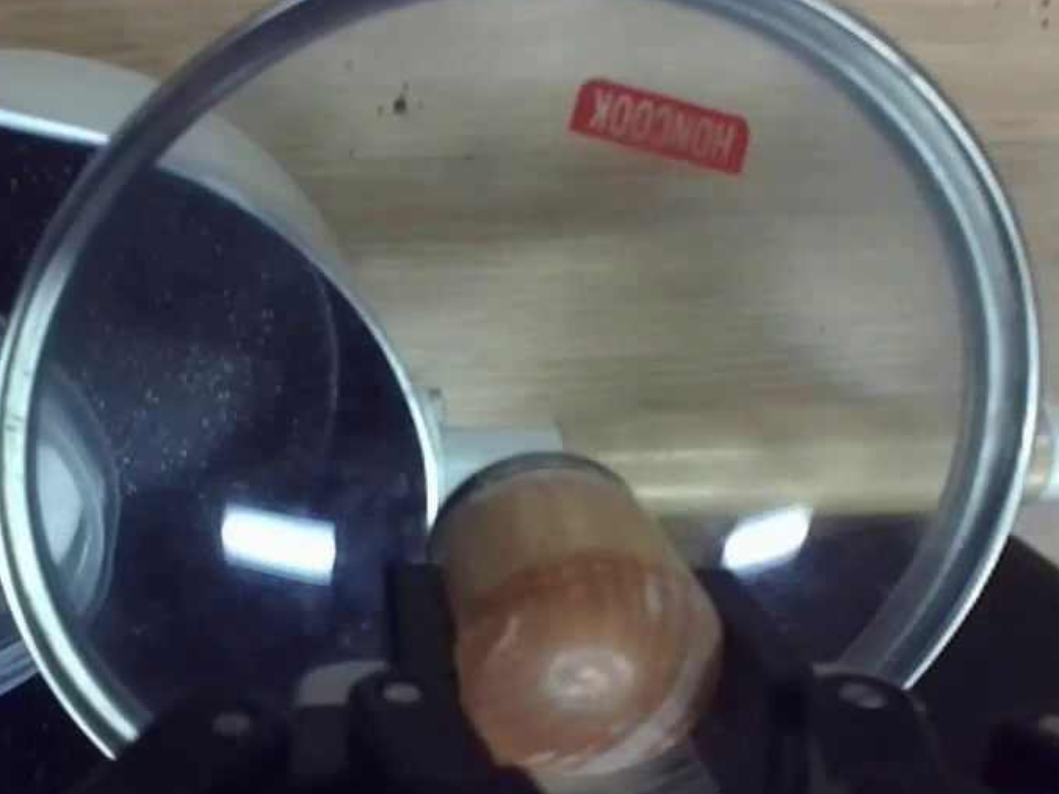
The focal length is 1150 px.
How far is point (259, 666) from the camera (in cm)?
20.5
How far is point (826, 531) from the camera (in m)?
0.202
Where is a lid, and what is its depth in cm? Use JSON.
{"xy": [505, 315], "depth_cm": 30.3}
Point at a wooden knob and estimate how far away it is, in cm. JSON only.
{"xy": [581, 605], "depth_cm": 14.6}
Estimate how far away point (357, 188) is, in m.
0.280
